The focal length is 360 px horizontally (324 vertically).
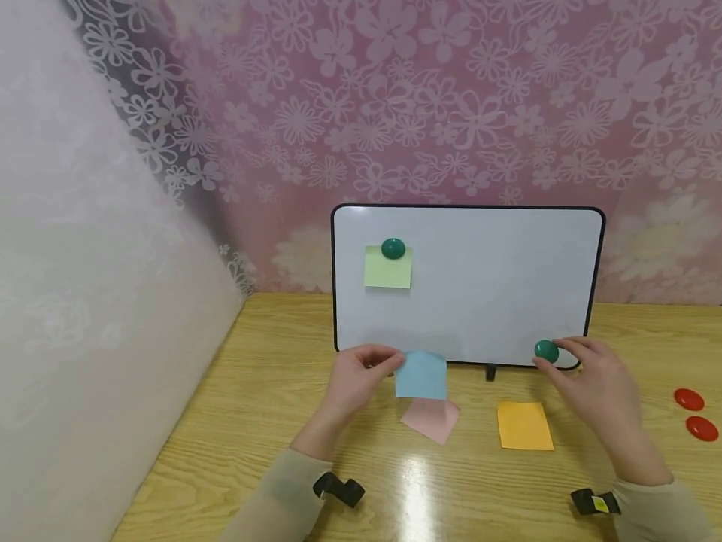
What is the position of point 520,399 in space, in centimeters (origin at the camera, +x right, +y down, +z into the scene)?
(25.6, 22.9, 56.2)

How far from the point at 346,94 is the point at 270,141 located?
13.8 centimetres

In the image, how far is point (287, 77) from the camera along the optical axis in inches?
18.58

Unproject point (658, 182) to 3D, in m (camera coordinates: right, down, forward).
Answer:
(0.440, -0.146, 0.505)

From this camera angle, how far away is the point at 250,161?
0.575 meters

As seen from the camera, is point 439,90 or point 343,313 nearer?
point 439,90

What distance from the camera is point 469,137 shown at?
1.659 ft

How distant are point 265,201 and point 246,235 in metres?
0.106

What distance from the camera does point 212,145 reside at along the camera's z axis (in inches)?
23.05

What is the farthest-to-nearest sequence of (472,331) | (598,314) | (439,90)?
(598,314), (472,331), (439,90)

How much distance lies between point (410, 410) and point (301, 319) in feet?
1.051

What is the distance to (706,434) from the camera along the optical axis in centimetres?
48.5

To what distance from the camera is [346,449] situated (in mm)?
556

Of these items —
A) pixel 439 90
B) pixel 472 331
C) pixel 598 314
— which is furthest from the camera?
pixel 598 314

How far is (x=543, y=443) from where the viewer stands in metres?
0.509

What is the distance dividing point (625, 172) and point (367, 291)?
43.6cm

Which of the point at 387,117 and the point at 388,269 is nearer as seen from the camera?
the point at 387,117

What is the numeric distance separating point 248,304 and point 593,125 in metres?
0.730

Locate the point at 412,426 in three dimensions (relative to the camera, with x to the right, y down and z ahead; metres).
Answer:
(0.080, 0.268, 0.556)

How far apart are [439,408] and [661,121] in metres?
0.547

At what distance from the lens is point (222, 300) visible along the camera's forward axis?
0.699 m

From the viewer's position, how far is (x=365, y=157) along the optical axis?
1.828ft

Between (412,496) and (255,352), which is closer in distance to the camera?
(412,496)
